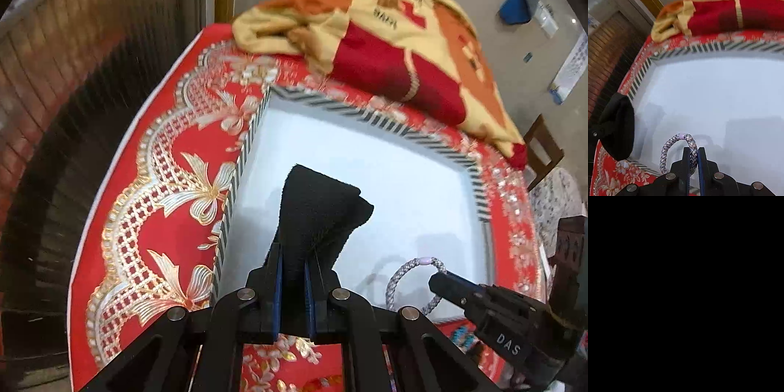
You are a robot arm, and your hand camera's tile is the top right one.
lens-to-white box at (730, 97) distance: 7.1 in
range to the spot at pixel (709, 57): 9.3 in
the spot at pixel (759, 67) distance from lens: 7.2 in
distance camera to the spot at pixel (754, 62): 7.5 in
camera depth of the spot at pixel (728, 87): 7.5 in
the spot at pixel (759, 67) ↔ the white box at (730, 97) distance: 3.0 in
